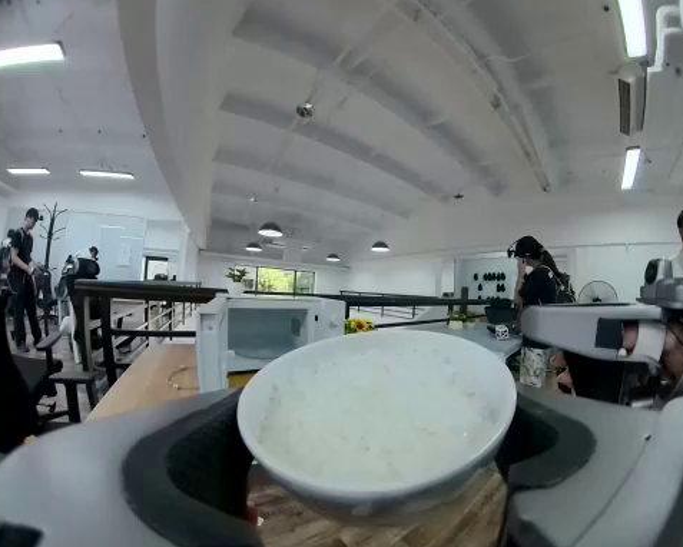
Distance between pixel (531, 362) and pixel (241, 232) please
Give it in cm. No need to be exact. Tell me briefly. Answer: Estimated: 750 centimeters.
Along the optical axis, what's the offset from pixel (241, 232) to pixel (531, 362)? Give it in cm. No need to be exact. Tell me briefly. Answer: Close to -565 centimeters.
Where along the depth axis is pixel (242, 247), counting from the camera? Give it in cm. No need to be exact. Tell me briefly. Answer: 676 centimeters from the camera.
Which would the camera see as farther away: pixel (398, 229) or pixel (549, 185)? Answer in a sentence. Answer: The farther one is pixel (398, 229).
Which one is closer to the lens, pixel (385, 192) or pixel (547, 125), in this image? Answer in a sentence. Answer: Pixel (547, 125) is closest.
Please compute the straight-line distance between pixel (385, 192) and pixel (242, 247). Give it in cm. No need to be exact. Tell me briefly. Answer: Approximately 466 centimeters.
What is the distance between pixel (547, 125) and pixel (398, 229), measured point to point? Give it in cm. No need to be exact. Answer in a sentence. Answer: It's about 483 centimeters.
